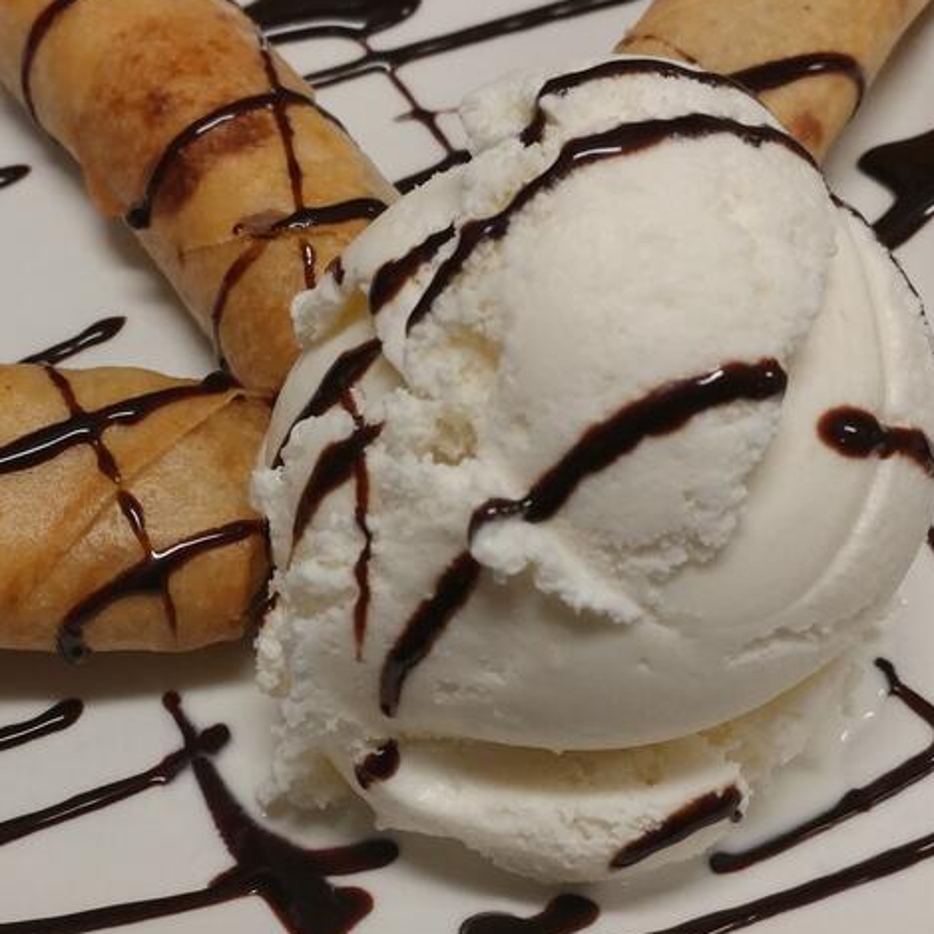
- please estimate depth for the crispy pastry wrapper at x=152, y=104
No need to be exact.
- The depth is 0.24 metres.
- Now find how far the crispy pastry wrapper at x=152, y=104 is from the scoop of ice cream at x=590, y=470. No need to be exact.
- Looks like 0.08 metres.
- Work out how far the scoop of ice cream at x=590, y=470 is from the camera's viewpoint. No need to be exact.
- Roughly 0.19 metres from the viewpoint.
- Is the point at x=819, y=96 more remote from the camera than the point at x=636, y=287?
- yes
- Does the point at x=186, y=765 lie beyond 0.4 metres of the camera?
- no
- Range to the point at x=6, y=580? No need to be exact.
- 0.22 metres, roughly.
